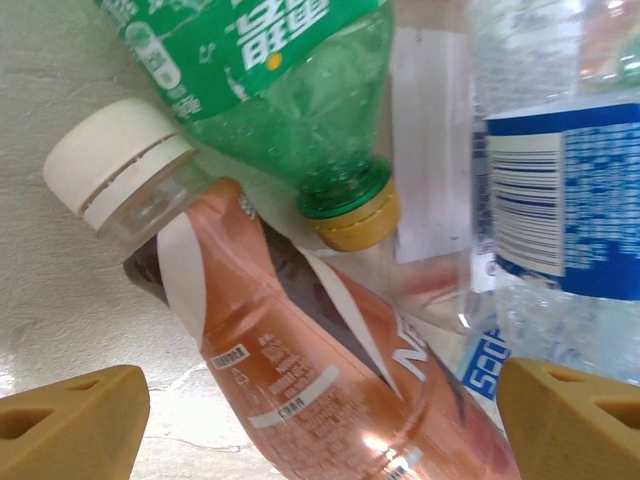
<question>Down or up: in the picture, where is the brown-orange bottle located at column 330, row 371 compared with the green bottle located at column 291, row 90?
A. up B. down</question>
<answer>B.</answer>
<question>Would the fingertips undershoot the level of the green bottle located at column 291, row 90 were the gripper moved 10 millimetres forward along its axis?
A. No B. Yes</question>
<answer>B.</answer>
